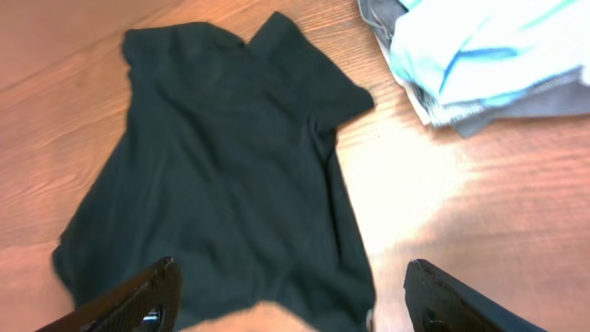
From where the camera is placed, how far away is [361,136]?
36.6 cm

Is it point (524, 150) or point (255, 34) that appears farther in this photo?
point (255, 34)

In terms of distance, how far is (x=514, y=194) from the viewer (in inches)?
11.74

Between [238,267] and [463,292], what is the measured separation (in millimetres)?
368

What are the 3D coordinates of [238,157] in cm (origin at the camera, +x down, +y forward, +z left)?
(-1.1, 42.5, 7.7)

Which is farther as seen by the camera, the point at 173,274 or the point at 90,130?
the point at 90,130

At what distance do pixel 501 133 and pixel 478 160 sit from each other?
3.5 cm

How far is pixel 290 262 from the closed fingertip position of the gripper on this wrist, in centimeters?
28.9

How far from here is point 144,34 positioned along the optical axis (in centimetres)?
52.3

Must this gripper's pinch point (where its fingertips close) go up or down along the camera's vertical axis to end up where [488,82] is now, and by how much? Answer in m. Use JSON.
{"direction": "up", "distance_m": 0.099}

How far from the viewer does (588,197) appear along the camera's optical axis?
27.6 cm

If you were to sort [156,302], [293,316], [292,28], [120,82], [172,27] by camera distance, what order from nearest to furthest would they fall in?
[156,302]
[293,316]
[292,28]
[172,27]
[120,82]

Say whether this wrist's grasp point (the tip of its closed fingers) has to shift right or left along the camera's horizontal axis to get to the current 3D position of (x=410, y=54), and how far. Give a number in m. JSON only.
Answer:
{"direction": "right", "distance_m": 0.095}

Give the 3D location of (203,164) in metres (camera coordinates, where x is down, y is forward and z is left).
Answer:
(0.000, 0.448, 0.134)

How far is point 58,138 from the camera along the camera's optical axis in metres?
0.60

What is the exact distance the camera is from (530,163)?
296 millimetres

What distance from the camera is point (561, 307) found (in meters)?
0.27

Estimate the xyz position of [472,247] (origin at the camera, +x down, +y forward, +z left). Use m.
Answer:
(0.086, 0.307, -0.186)

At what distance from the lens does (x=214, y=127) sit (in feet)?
1.47

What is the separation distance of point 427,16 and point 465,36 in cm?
3.3

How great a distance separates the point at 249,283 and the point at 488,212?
11.50 inches

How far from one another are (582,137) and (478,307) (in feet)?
1.08

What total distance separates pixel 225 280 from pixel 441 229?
0.28 meters

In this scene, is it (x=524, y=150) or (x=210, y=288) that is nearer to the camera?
(x=524, y=150)

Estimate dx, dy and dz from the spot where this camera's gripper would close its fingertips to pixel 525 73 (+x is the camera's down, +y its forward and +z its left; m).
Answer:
(-0.103, 0.126, -0.174)

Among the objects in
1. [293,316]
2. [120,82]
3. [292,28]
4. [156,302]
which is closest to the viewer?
[156,302]

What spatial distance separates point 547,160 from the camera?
11.46 inches
